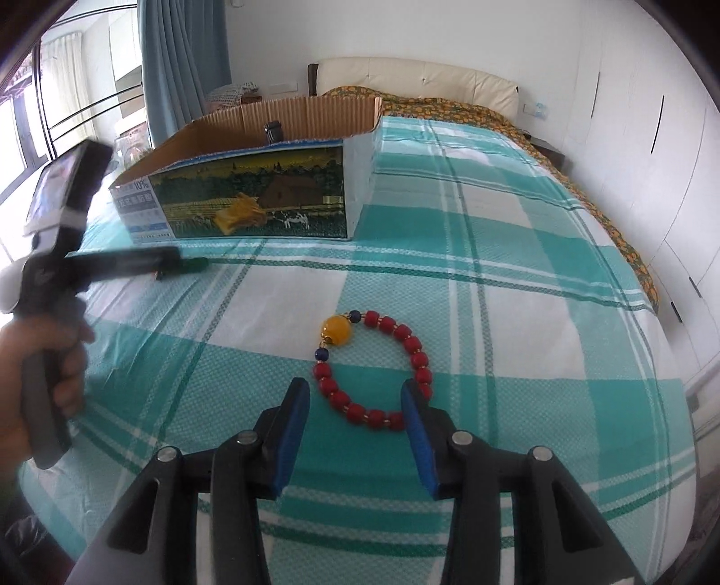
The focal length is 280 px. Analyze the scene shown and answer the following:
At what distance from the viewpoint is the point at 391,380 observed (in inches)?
5.65

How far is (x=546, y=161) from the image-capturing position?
1.222 meters

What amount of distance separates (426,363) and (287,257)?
133 mm

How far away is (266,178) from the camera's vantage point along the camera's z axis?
18.2cm

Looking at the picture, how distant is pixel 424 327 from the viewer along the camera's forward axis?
0.165 meters

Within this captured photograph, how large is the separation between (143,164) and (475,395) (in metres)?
0.423

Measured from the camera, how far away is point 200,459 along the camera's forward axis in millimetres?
68

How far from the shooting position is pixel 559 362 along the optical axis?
0.466 feet

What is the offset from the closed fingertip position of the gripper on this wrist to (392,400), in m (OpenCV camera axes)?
(0.018, 0.009, 0.007)

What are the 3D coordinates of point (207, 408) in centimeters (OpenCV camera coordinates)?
(-8.2, 5.4, 13.2)

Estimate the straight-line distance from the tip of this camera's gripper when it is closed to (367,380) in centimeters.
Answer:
1.6

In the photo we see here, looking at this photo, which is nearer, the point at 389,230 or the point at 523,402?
the point at 523,402

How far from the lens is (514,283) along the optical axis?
0.617 feet

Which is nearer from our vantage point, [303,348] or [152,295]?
[303,348]

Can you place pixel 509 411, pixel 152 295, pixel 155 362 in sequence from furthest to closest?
pixel 152 295
pixel 155 362
pixel 509 411

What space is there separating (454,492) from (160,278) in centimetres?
26.0

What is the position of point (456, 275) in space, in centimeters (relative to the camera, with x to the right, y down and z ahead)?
(7.5, -2.7, 19.4)

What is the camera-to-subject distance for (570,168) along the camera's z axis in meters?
1.699

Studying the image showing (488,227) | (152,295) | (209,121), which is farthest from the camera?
(209,121)

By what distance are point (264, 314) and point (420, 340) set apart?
0.100 metres

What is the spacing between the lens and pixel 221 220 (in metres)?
0.217

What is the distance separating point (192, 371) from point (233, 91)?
2.552 m

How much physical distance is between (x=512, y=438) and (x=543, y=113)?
288.4 cm

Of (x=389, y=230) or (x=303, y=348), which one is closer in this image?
(x=303, y=348)

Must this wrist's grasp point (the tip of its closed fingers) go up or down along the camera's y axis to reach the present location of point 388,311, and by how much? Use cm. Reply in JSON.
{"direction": "up", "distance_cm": 3.7}

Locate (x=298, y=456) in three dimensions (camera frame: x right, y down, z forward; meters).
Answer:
(-0.027, 0.070, 0.118)

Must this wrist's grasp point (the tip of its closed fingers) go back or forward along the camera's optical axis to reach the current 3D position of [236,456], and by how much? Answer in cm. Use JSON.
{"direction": "back", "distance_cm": 6.4}
